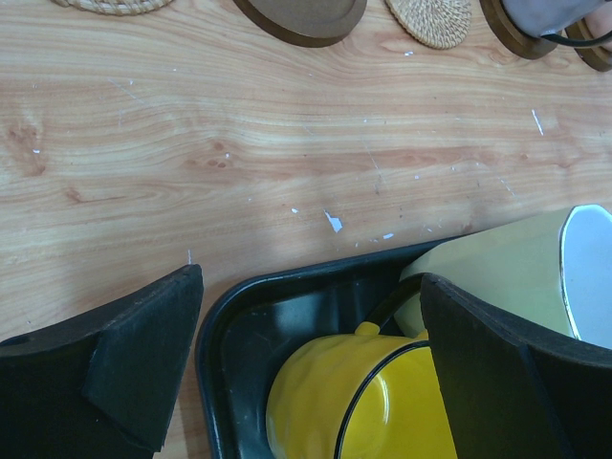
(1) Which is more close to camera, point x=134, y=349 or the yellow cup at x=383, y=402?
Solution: Point x=134, y=349
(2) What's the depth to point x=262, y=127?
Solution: 23.0 centimeters
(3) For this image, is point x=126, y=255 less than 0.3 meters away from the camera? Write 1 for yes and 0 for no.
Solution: 1
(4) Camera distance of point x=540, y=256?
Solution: 16.2 centimeters
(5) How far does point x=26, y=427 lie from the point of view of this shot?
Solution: 6.2 centimeters
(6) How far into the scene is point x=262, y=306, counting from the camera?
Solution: 21.0 centimeters
